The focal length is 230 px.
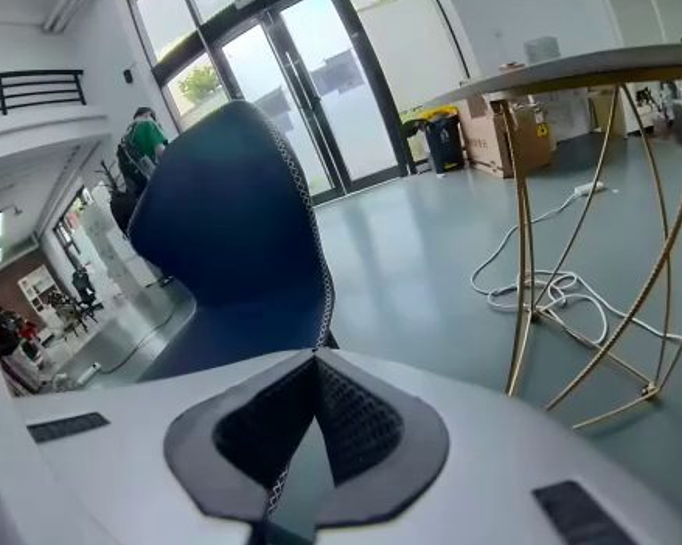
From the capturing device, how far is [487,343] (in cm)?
65.6

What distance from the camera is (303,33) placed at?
1.732 m

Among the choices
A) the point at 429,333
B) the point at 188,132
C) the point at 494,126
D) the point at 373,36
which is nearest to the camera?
the point at 188,132

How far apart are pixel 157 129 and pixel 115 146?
2.121 m

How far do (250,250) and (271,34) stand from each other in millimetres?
2936

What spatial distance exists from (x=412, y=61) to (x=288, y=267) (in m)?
2.712

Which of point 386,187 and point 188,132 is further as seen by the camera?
point 386,187

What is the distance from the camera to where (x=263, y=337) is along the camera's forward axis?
387 mm

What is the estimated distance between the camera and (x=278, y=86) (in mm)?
2076

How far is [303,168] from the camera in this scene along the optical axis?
2607 millimetres

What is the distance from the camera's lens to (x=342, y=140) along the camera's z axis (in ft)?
7.838

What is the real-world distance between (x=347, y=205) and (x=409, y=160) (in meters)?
0.875

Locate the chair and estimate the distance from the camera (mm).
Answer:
(233,246), 415 mm

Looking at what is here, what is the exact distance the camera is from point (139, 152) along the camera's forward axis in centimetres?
128.1

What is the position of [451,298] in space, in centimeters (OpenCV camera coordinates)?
(41.5, 10.6, 86.5)

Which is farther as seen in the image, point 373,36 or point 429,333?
point 373,36

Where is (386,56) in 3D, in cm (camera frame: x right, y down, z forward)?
(53.0, -220.4, 182.6)

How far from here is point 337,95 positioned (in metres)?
2.114
